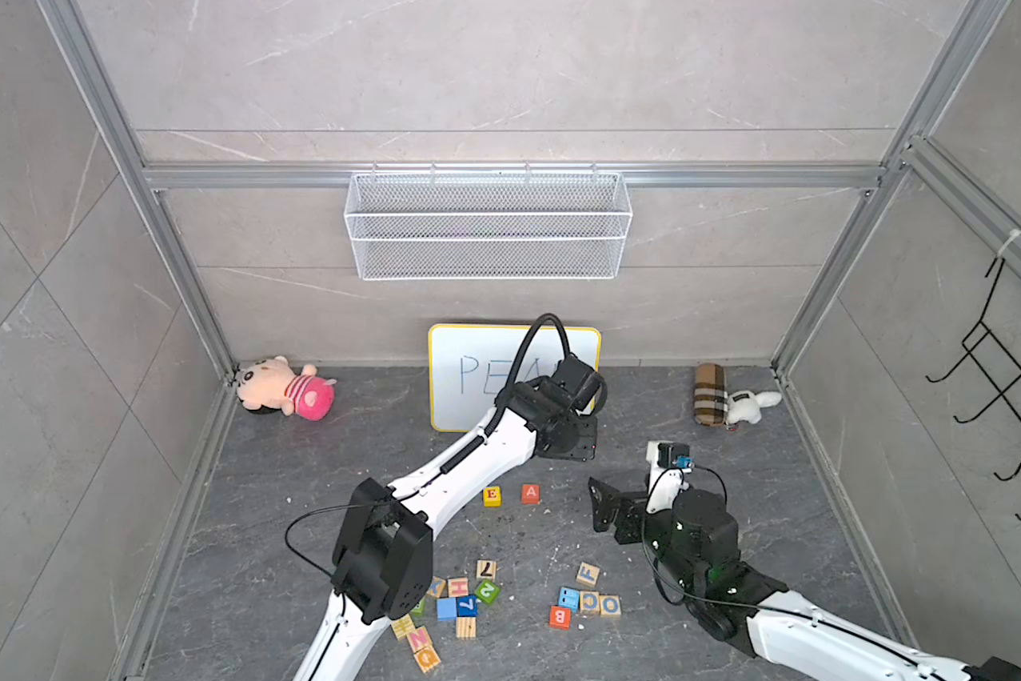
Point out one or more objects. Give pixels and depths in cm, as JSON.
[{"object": "plaid white plush toy", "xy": [713, 406], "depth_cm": 111.9}, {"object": "orange wooden block", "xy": [427, 658], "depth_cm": 84.2}, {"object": "white wire mesh basket", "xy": [398, 235], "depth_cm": 95.5}, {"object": "pink striped plush pig", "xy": [265, 385], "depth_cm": 110.0}, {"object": "green 2 block", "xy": [487, 591], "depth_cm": 90.6}]
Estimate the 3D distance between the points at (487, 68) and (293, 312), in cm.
58.2
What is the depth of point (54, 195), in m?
0.78
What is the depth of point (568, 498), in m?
1.03
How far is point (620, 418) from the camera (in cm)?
114.9
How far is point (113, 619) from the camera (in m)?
0.90
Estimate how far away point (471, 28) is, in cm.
78.5
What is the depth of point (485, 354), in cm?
102.8
